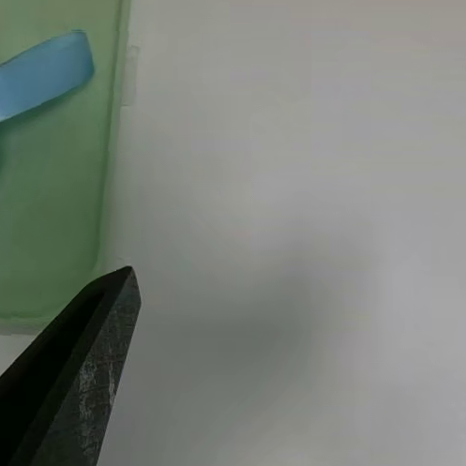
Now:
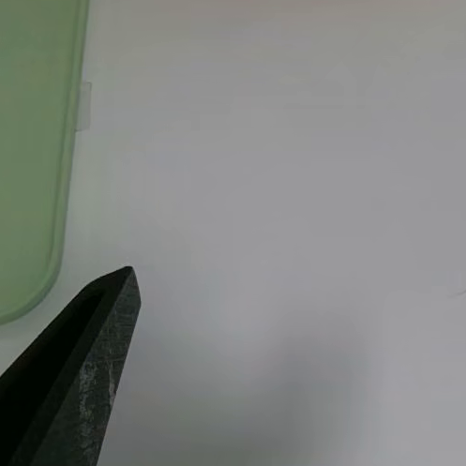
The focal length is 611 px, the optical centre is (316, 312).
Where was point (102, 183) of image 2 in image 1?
[148, 167]
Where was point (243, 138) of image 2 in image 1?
[299, 123]
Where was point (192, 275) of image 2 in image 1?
[240, 276]
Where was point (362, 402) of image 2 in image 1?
[403, 421]
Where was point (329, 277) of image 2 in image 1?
[380, 286]
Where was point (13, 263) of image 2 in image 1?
[57, 253]
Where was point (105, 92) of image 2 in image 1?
[152, 59]
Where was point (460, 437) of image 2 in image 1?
out of view
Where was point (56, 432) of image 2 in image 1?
on the gripper
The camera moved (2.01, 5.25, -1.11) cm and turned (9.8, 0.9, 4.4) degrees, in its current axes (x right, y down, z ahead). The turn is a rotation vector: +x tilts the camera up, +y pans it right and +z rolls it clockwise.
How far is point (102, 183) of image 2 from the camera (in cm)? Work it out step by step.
Same point in image 1: (148, 167)
Lens distortion: small
Without the rotation = (148, 167) rotated by (-9.8, -0.9, -4.4) degrees = (135, 287)
Parallax in y = 287 - 183 = 104 px
Pixels from centre = 287 - 312 = -25 px
Depth = (focal length * move down - pixels from centre * move ahead) / parallax = (611 * 5.25 - (-25) * (-1.11)) / 104 = (3207.75 - 27.75) / 104 = 3180 / 104 = 30.6 cm
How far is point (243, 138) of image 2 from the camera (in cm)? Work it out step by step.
Same point in image 1: (299, 123)
Lens distortion: small
Without the rotation = (299, 123) rotated by (-9.8, -0.9, -4.4) degrees = (280, 235)
Parallax in y = 235 - 138 = 97 px
Pixels from centre = 235 - 312 = -77 px
Depth = (focal length * move down - pixels from centre * move ahead) / parallax = (611 * 5.25 - (-77) * (-1.11)) / 97 = (3207.75 - 85.47) / 97 = 3122.28 / 97 = 32.2 cm
